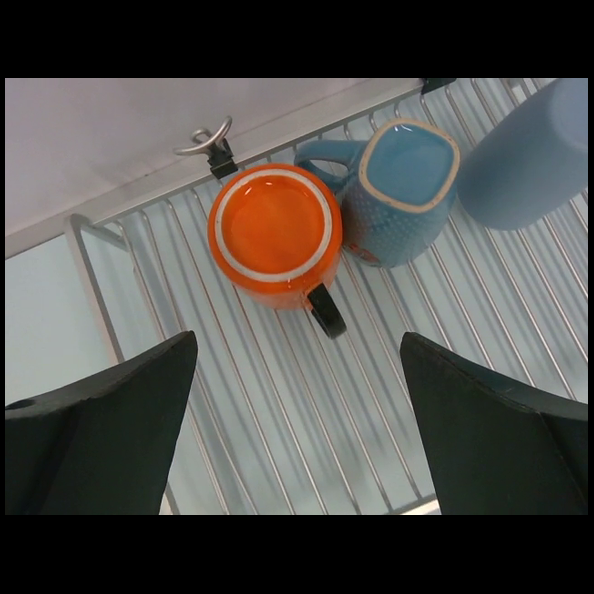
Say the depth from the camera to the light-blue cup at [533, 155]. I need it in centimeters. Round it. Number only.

21

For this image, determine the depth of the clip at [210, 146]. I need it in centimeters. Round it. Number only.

24

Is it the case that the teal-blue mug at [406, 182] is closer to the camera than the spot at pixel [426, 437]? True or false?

False

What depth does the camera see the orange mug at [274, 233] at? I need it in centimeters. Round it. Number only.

21

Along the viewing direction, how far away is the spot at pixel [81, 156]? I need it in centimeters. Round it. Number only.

29

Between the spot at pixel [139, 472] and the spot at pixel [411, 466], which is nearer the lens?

spot at pixel [139, 472]

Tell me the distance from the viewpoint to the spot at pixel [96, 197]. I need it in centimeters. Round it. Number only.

35

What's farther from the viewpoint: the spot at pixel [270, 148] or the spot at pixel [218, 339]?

spot at pixel [218, 339]

